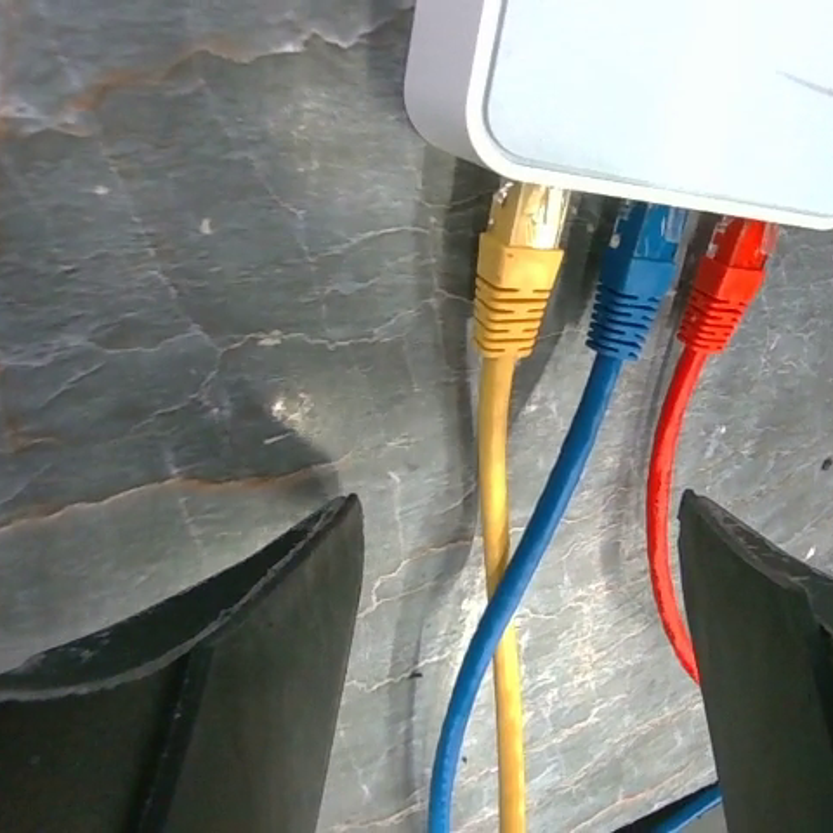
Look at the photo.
**From which side of the photo should a sideways-moving cover start so that the white rectangular plastic switch at <686, 87> stays visible longer than the yellow plug at <518, 269>, left or right?**
left

**To check whether a tray fits between them, you run a ruler from the white rectangular plastic switch at <686, 87> toward the yellow plug at <518, 269>. Which way in the picture does it point, right or left?**
left

